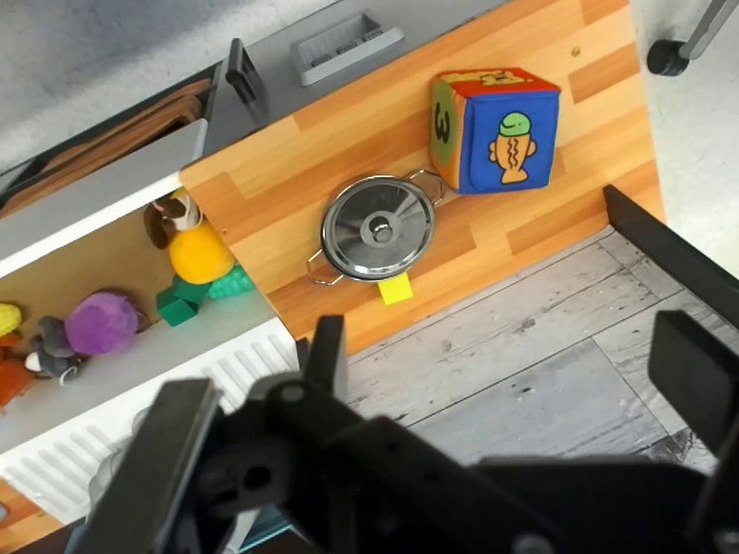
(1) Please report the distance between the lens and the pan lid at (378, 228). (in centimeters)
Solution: 50.2 centimeters
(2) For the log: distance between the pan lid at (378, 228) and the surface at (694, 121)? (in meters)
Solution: 0.946 meters
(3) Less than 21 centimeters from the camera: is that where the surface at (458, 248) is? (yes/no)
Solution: no
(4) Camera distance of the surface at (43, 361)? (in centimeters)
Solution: 61.1 centimeters
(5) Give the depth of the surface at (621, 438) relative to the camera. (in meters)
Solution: 0.381 meters
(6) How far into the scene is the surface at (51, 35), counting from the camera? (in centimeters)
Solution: 92.3 centimeters
